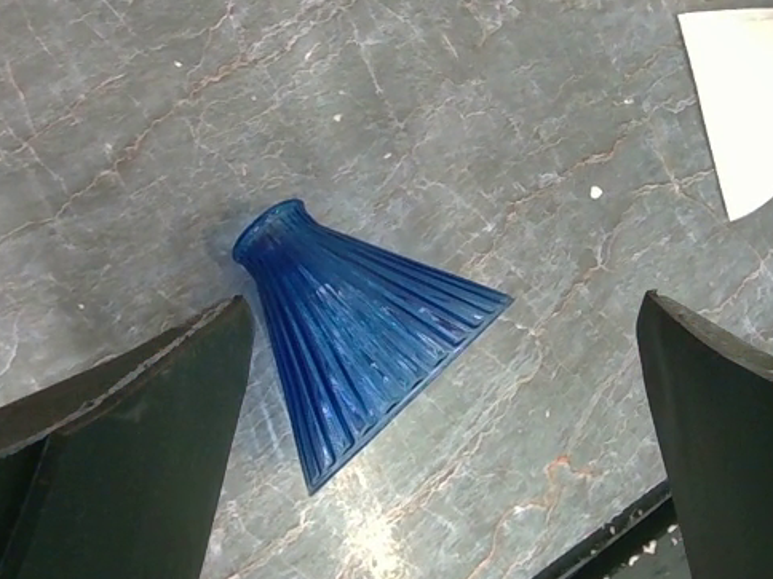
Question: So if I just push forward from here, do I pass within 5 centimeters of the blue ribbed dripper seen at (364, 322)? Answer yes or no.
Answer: No

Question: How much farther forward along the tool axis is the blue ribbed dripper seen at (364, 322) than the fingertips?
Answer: 33 millimeters

